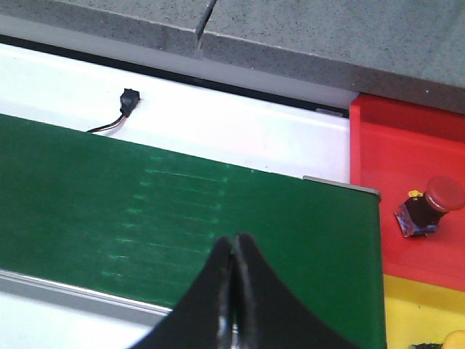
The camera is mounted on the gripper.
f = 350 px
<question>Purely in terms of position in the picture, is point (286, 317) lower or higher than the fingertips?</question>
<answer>Lower.</answer>
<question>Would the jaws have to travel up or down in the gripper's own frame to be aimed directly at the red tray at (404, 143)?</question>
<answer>Down.</answer>
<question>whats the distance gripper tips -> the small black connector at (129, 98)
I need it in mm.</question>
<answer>408 mm.</answer>
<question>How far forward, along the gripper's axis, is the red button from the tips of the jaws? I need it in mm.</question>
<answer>218 mm.</answer>
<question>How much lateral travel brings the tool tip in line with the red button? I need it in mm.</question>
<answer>209 mm right.</answer>
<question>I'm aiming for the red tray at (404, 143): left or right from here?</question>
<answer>Right.</answer>
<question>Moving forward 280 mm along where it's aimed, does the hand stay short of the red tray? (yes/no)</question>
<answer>Yes.</answer>
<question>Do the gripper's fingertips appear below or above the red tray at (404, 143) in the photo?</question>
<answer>Below.</answer>
